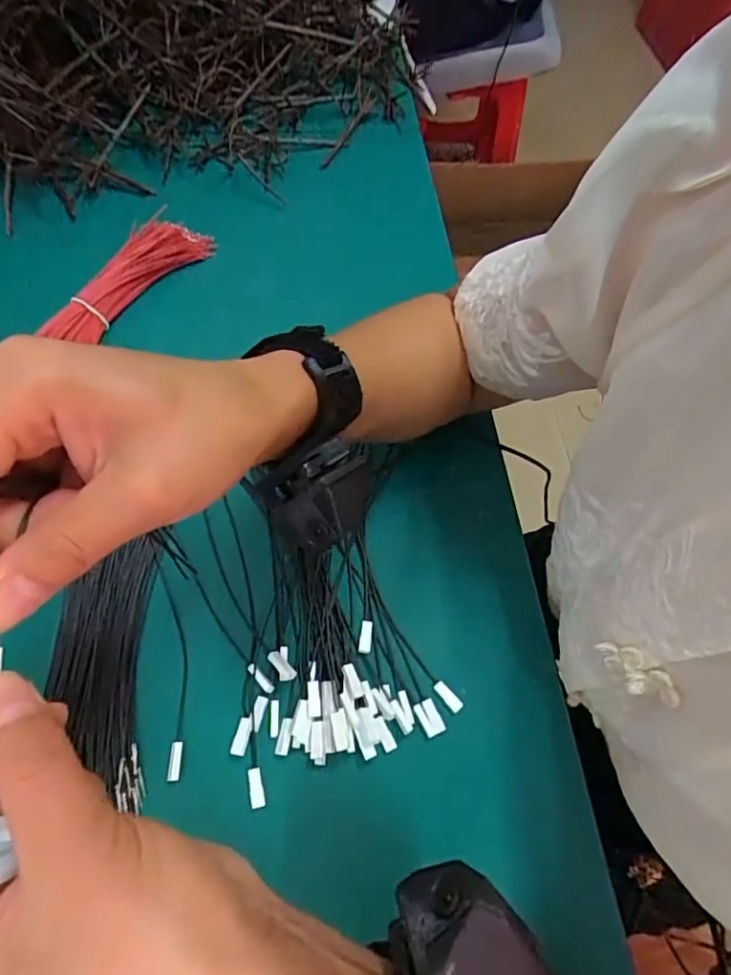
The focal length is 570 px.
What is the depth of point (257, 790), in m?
0.31
